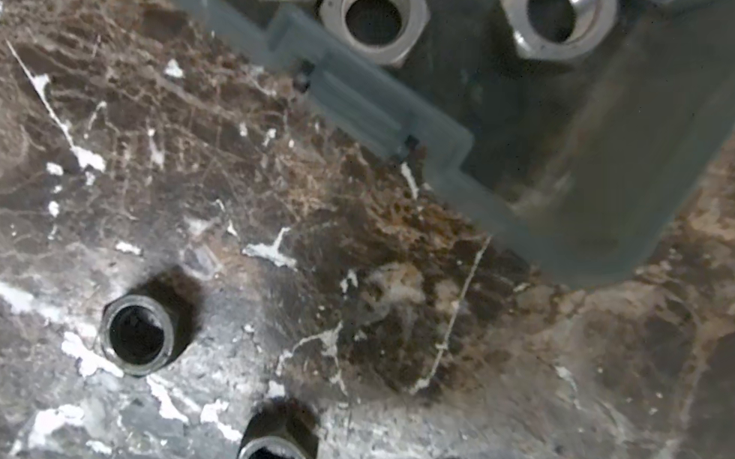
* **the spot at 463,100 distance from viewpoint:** 13.3 cm
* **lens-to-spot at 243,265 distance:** 13.9 cm
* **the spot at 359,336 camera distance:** 14.1 cm
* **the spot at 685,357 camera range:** 14.4 cm
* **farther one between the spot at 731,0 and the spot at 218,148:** the spot at 218,148
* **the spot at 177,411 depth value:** 14.3 cm
